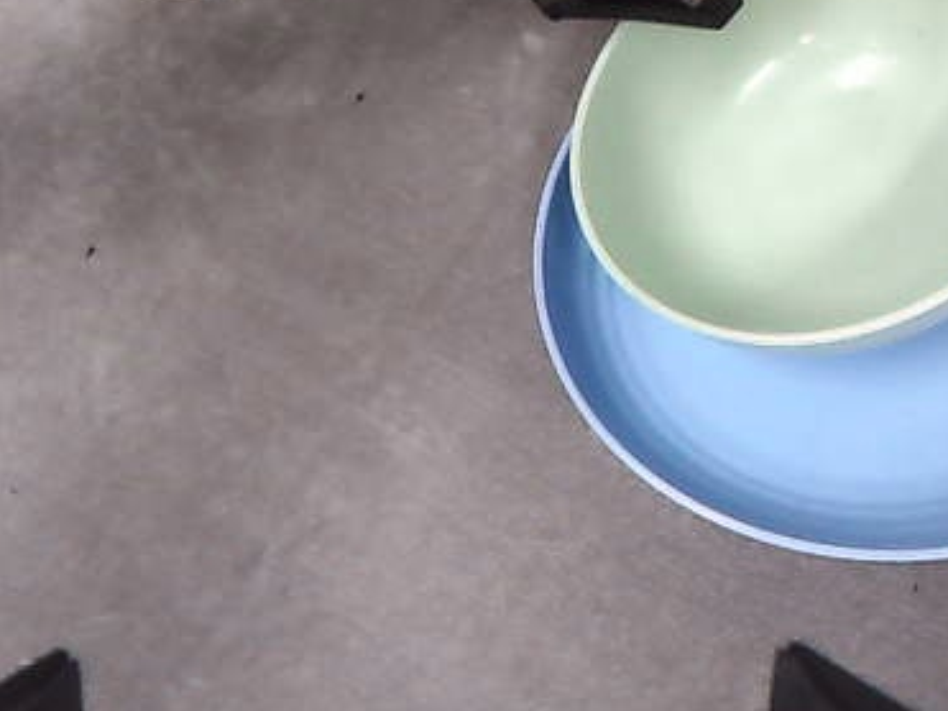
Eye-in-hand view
Would you be wrong to say the green bowl at (811, 175) is in neither the centre nor the right of the picture?
=> yes
Suppose a toy car drives from the green bowl at (811, 175) straight to the photo's right side. Does it have to cross the middle of the photo?
=> no
